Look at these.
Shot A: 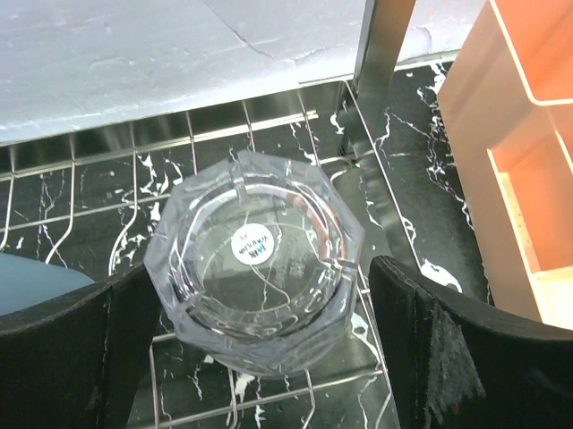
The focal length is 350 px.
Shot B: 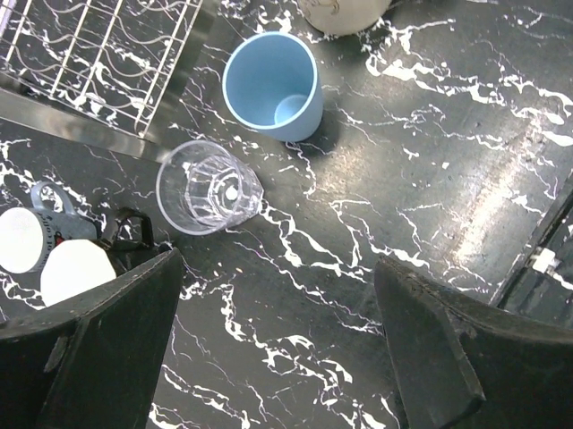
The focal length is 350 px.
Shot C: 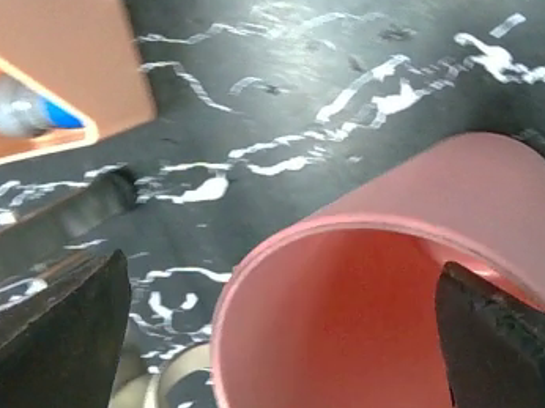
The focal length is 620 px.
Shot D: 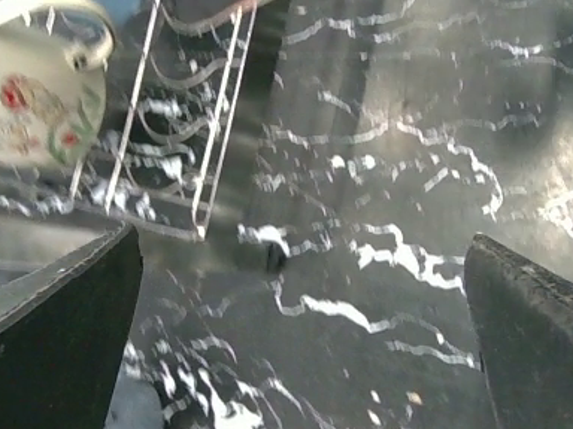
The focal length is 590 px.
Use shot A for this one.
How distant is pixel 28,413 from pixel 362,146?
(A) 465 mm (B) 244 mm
(B)
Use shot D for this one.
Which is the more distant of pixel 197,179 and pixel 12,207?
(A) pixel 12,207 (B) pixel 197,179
(A)
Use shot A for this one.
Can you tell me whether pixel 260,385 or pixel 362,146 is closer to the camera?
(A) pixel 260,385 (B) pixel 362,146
(A)
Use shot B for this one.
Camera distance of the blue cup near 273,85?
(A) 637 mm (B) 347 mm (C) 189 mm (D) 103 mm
(B)
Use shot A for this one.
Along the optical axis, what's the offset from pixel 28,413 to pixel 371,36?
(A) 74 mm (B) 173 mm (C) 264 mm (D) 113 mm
(D)
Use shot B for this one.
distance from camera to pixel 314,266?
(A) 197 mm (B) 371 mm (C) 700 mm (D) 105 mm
(B)
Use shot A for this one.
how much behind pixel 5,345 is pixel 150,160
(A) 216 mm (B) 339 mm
(A)
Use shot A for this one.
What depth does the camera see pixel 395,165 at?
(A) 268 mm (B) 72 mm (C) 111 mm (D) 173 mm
(A)
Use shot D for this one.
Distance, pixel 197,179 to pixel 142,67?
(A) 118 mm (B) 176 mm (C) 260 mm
(A)
